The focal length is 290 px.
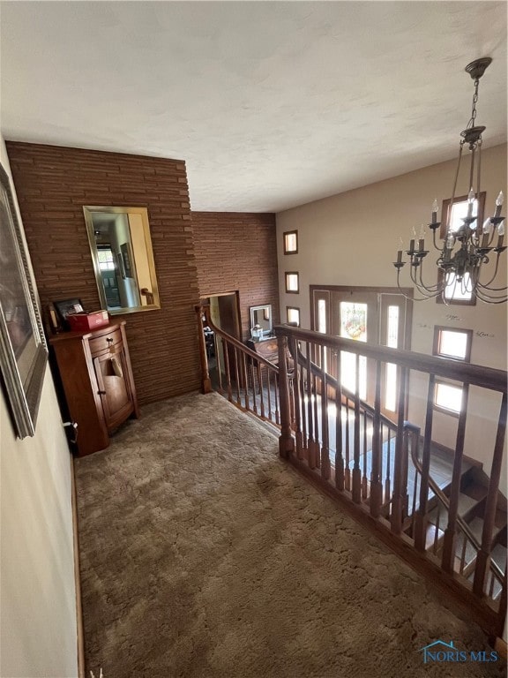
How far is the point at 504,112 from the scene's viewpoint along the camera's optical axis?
8.13 ft

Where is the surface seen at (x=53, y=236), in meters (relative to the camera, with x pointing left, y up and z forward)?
(1.80, 0.92, 2.60)

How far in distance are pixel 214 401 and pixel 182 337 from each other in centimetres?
82

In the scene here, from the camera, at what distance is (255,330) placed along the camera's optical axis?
22.6 ft

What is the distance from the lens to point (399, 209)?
14.2ft

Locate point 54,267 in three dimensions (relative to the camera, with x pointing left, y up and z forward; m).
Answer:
(1.82, 0.65, 2.63)

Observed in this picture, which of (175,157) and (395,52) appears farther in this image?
(175,157)

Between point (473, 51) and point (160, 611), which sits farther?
point (473, 51)

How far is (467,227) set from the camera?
2127 millimetres

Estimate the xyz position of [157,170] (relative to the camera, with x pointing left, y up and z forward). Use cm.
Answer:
(99, 172, 296)

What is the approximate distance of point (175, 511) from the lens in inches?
69.8

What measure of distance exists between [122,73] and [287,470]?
8.69 ft

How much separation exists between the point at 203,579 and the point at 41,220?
116 inches

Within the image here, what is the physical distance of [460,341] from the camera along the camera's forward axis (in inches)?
156

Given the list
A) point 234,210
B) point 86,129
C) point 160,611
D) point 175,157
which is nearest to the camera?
point 160,611

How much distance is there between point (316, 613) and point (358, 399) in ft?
3.03

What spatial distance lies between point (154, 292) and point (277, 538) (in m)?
2.52

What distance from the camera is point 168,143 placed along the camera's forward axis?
2621 mm

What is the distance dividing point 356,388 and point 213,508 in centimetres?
113

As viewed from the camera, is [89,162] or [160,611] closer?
[160,611]

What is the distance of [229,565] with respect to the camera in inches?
56.1

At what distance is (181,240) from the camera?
319 cm

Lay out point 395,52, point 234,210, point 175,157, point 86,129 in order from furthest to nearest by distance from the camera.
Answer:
point 234,210, point 175,157, point 86,129, point 395,52
